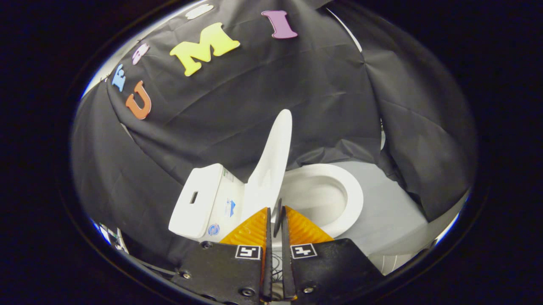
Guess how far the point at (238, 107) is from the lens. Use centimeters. 84.5
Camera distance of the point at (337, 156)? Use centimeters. 111.2
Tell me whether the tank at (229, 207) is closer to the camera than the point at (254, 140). Yes.
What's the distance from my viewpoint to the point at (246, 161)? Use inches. 48.1
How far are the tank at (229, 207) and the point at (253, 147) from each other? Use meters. 0.707
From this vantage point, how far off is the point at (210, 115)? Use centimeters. 86.5
